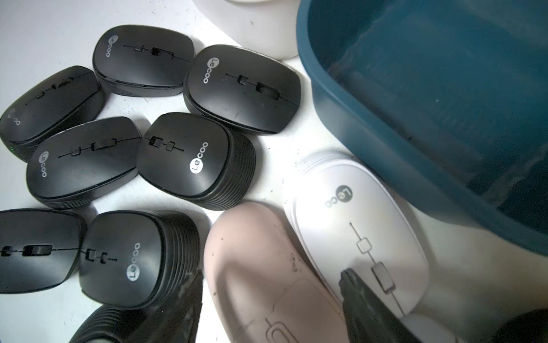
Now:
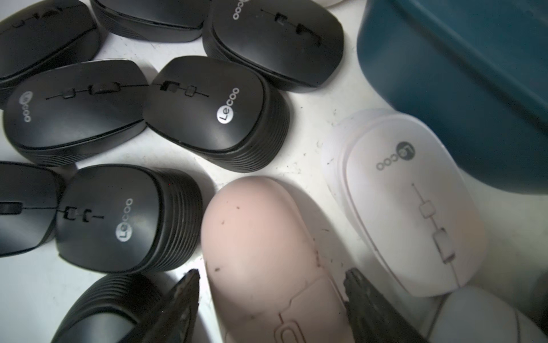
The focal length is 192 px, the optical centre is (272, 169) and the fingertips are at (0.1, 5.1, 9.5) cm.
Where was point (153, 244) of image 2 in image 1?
[157, 283]
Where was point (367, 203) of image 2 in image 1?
[313, 239]
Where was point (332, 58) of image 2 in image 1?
[290, 108]
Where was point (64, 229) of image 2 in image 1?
[86, 268]
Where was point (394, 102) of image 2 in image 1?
[344, 144]
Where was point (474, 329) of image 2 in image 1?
out of view
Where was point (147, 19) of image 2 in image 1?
[138, 83]
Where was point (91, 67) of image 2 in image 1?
[94, 127]
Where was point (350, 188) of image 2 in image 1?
[299, 226]
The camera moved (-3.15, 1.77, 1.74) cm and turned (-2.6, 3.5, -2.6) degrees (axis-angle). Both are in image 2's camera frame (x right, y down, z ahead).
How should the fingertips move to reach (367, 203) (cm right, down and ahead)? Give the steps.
Same point in image 1: (313, 239)
Lens distortion: small
Without the rotation = (313, 239) rotated by (2.6, -3.5, 2.6) degrees = (297, 230)
Parallax in x = 297 − 367 = -70 px
Pixels from centre = 297 − 272 = 25 px
Depth = (focal length × move right − pixels from centre × move ahead) ÷ parallax = (192 × (-3.15) − 25 × 1.74) ÷ (-70) = (-604.8 − 43.5) ÷ (-70) = -648.3 ÷ (-70) = 9.3 cm
Right of the camera = (x − centre x) × depth ÷ focal length = (367 − 272) × 9.3 ÷ 192 = 4.6 cm
Down from the camera = (y − centre y) × depth ÷ focal length = (203 − 169) × 9.3 ÷ 192 = 1.6 cm
From the fingertips = (right, down, depth) − fingertips = (4.6, 1.6, 9.3) − (0.1, 5.1, 9.5) = (4.5, -3.5, -0.2) cm
Would the fingertips close on that exact spot? no
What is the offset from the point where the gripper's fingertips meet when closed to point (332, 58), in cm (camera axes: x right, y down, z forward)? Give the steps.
Same point in image 1: (290, 108)
Lens distortion: small
Without the rotation = (290, 108) rotated by (2.6, -3.5, 2.6) degrees = (281, 99)
Parallax in x = 281 − 332 = -51 px
Pixels from centre = 281 − 272 = 9 px
Depth = (focal length × move right − pixels from centre × move ahead) ÷ parallax = (192 × (-3.15) − 9 × 1.74) ÷ (-51) = (-604.8 − 15.66) ÷ (-51) = -620.46 ÷ (-51) = 12.2 cm
Right of the camera ≈ 3.9 cm
Down from the camera ≈ -6.6 cm
From the fingertips = (right, down, depth) − fingertips = (3.9, -6.6, 12.2) − (0.1, 5.1, 9.5) = (3.8, -11.7, 2.7) cm
Would the fingertips close on that exact spot? no
